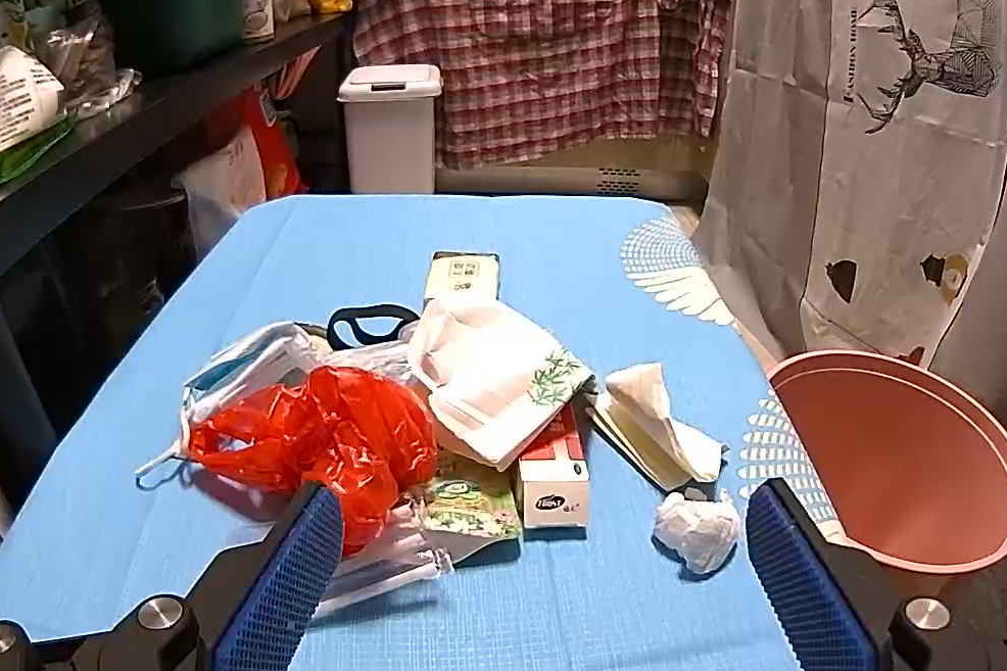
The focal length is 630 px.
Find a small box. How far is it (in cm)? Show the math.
Pixel: (555, 491)
Endpoints: (517, 472), (586, 466)
Apparent size = √((586 - 517)² + (472 - 466)²) = 69 px
Physical size ≈ 3.5 cm
Depth = focal length · physical size / apparent size = 630 · 3.5 / 69 = 32.0 cm
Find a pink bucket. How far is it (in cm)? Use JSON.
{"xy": [929, 486], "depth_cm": 50.0}
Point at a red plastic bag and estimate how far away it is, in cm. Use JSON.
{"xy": [355, 431], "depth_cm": 25.9}
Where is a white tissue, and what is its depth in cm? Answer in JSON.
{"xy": [702, 532], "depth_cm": 27.8}
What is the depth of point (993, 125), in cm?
50.2
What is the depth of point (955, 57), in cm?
52.1
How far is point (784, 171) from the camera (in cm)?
98.7
